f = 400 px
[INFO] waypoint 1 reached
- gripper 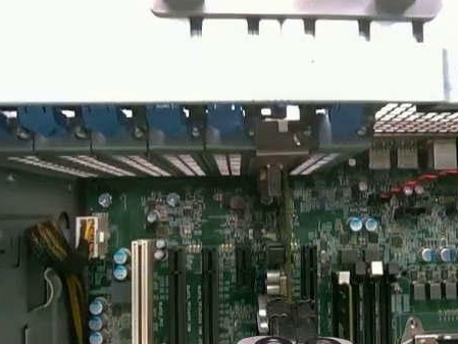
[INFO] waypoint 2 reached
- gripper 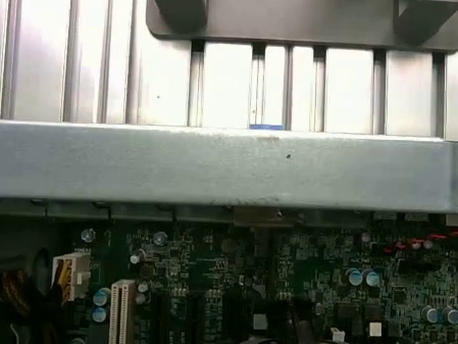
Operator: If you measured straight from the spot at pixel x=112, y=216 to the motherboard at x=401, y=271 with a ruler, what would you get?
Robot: 17.1 centimeters
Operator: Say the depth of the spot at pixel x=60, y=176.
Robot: 8.9 centimeters
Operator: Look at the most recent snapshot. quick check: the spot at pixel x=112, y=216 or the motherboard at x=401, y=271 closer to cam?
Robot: The spot at pixel x=112, y=216
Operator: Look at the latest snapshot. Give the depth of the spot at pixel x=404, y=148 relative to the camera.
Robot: 8.5 centimeters
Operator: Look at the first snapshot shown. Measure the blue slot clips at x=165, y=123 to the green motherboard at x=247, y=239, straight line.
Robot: 12.9 centimeters
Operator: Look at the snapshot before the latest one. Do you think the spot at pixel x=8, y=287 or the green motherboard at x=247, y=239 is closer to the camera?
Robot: The spot at pixel x=8, y=287
